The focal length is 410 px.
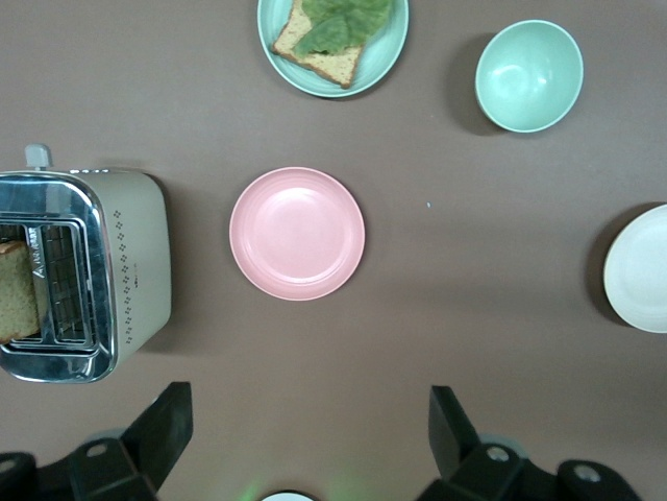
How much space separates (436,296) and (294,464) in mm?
383

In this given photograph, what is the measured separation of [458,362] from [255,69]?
540 millimetres

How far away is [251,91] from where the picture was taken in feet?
1.879

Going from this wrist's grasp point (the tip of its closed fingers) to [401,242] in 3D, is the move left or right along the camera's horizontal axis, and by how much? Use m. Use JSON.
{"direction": "right", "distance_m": 0.109}

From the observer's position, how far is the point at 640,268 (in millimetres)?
590

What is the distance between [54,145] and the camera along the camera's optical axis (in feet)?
1.951

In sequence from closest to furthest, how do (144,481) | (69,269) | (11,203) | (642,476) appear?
(144,481), (11,203), (69,269), (642,476)

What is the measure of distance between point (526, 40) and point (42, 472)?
0.629 metres

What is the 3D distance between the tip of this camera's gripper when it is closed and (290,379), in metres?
0.525

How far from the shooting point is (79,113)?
1.918 ft

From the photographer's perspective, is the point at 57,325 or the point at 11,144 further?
the point at 11,144

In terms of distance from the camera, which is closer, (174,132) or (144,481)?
(144,481)

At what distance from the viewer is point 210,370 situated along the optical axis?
666 mm

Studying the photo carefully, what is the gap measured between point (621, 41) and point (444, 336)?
0.482 m

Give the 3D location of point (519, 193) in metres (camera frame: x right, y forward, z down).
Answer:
(0.269, 0.592, -0.090)

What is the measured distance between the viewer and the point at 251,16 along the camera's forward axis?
21.71 inches

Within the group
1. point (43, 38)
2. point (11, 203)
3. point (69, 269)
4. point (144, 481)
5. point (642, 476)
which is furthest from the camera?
point (642, 476)

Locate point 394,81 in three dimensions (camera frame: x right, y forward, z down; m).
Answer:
(0.081, 0.565, -0.243)

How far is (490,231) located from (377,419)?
357 mm

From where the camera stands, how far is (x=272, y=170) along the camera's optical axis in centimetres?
59.6

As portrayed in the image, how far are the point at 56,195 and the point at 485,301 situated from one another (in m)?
0.584

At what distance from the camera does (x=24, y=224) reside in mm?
437

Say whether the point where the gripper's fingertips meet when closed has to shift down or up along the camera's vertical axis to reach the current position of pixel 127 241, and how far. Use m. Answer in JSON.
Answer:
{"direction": "up", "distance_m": 0.078}

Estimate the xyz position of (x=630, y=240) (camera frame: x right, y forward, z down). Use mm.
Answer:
(423, 577, -21)

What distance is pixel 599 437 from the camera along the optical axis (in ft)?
2.200

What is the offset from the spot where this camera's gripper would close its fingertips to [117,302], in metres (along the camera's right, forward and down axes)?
(-0.247, 0.306, -0.007)

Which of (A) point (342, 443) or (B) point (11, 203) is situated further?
(A) point (342, 443)
